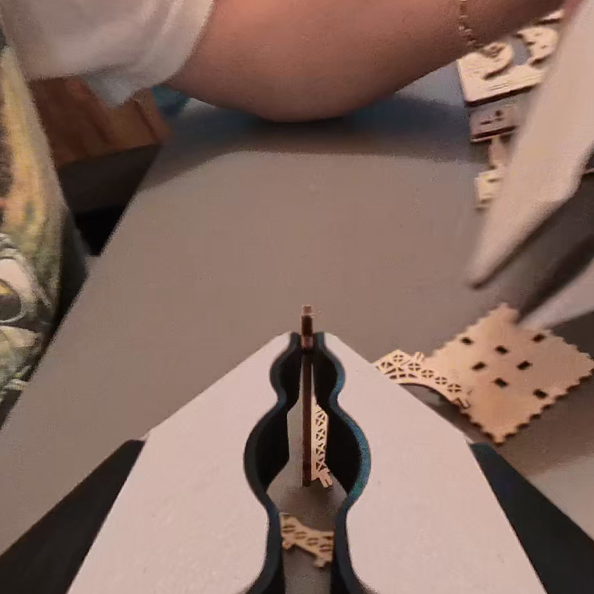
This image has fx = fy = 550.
In this picture, how far from the camera is the square plate at <523, 370> in mm? A rough figure will do.
196 mm
How far off is the grey table at <220, 229> from whoever took this picture in mm? A rough figure will do.
337 mm
Which is nearer to the camera, would you say: the point at <413, 462> or the small lattice scrap at <308, 536>?
the point at <413, 462>
what depth is the point at <365, 489> at
Use mm. A rough figure will do.
81 mm
Camera distance of the point at <48, 231> in mm? A rough figure will do.
332 mm
From the camera's point of view, is the point at <184, 303> or the point at <579, 279> farther away?
the point at <184, 303>
Depth of the point at <146, 488> from the viewer in mm? A rough figure will do.
81 mm
